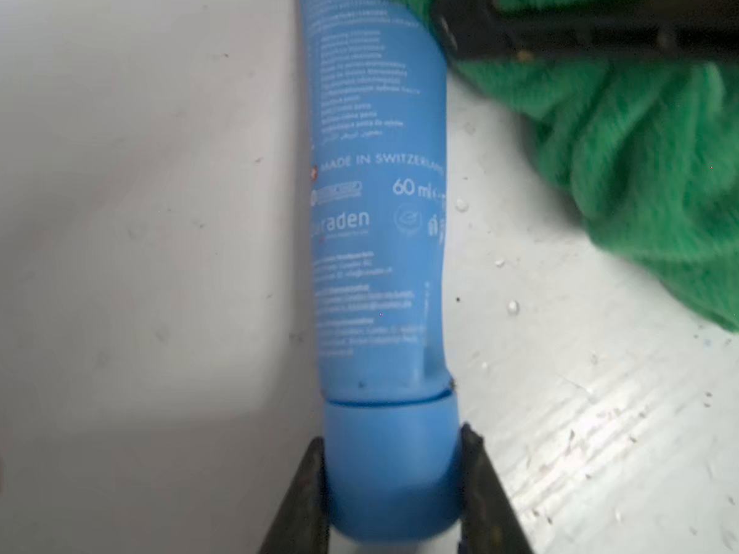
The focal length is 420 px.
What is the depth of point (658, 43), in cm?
7.1
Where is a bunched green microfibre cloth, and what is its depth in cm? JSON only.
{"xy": [725, 176], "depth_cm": 8.7}
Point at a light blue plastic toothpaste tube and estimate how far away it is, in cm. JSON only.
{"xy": [375, 214], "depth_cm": 8.8}
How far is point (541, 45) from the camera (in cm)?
8.6
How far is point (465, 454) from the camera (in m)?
0.086
